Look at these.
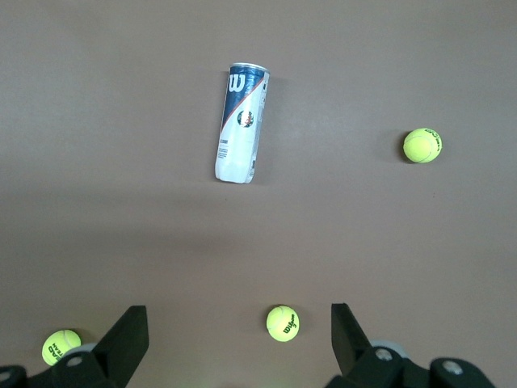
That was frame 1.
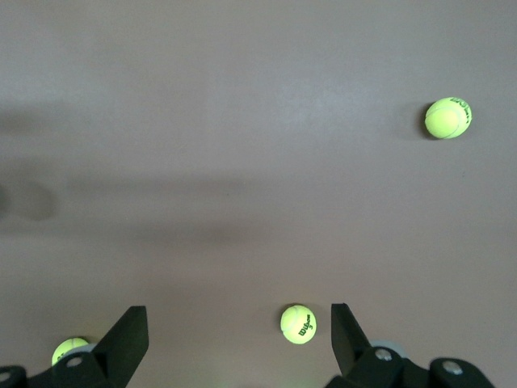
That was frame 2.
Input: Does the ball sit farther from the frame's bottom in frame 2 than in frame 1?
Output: no
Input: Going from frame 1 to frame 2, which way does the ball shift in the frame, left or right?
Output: left
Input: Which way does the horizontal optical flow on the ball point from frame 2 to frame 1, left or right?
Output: right
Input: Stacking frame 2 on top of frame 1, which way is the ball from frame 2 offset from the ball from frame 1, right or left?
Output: left
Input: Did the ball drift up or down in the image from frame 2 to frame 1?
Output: up
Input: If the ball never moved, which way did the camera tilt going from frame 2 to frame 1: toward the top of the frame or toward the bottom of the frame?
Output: toward the bottom of the frame
